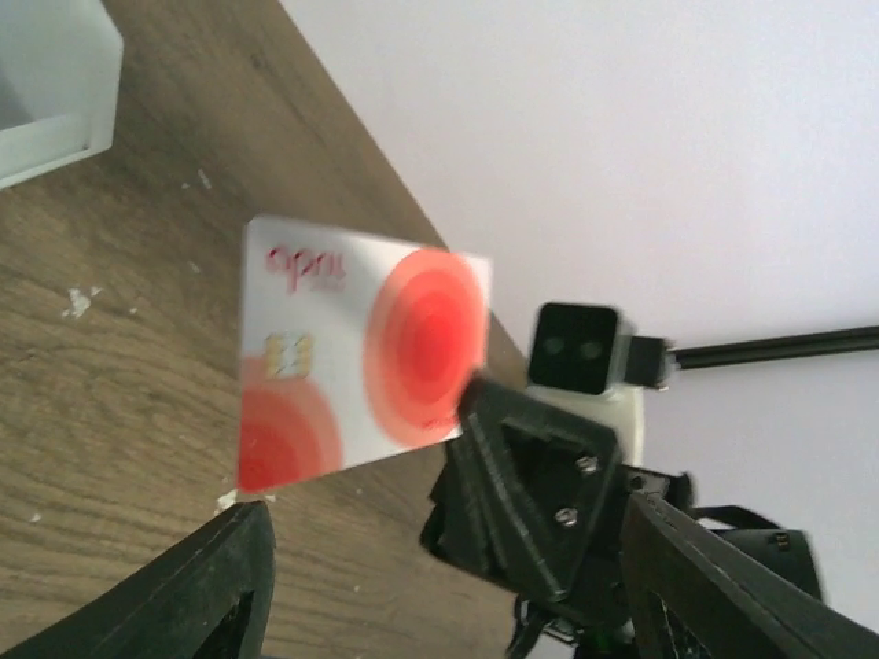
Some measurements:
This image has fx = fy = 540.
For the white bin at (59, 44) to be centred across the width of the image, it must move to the right.
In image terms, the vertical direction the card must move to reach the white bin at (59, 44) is up.
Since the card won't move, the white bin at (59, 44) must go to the right in the image to meet it.
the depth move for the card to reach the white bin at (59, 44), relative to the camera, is farther
